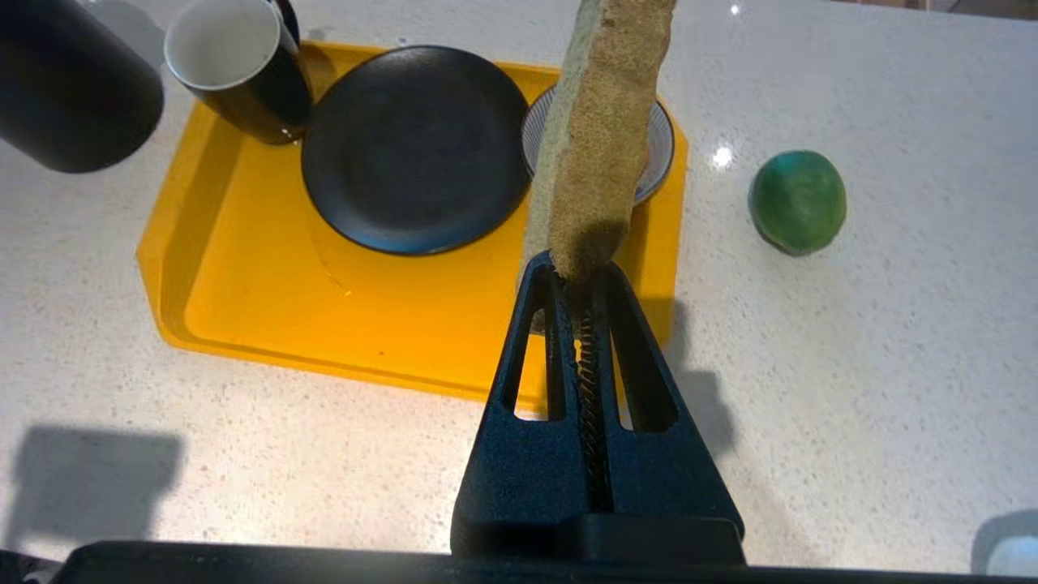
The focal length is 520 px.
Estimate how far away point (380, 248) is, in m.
0.44
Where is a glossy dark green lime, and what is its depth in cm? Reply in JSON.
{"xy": [796, 201], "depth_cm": 39.5}
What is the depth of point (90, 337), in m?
0.44
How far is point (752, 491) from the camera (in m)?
0.39
